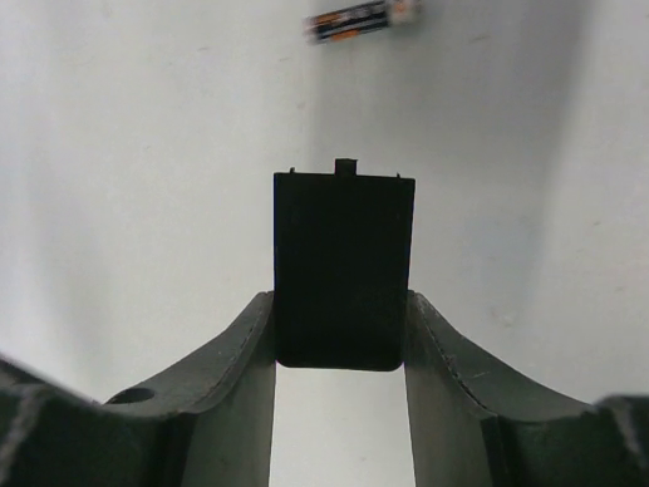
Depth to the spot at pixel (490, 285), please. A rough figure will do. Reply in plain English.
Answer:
The spot at pixel (490, 285) lies at roughly 0.18 metres from the camera.
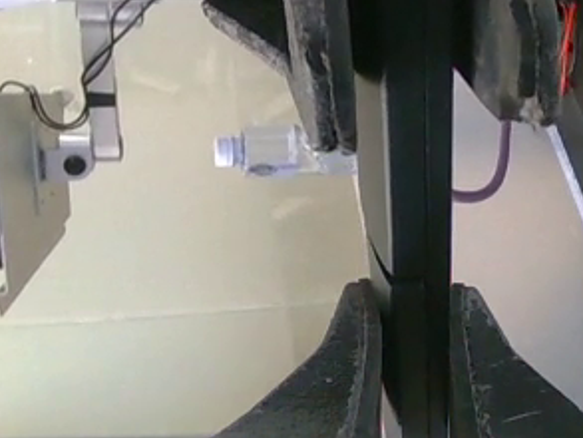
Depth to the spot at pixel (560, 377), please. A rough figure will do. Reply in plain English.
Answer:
The spot at pixel (560, 377) lies at roughly 0.48 metres from the camera.
